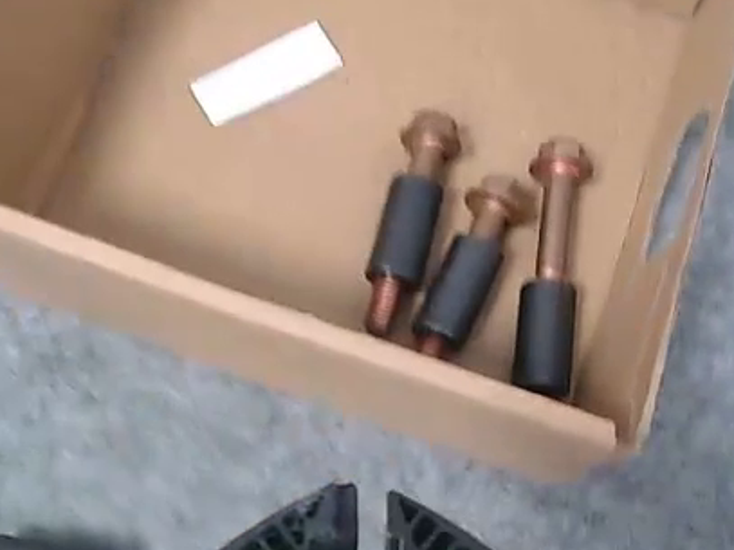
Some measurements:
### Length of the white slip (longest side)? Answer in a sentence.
Judging from the image, the white slip is about 51 millimetres long.

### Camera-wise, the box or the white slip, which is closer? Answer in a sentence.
Between the box and the white slip, the one that comes first in depth is the box.

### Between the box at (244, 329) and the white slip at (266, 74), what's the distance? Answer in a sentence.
Between the box and the white slip, the distance is 122 millimetres.

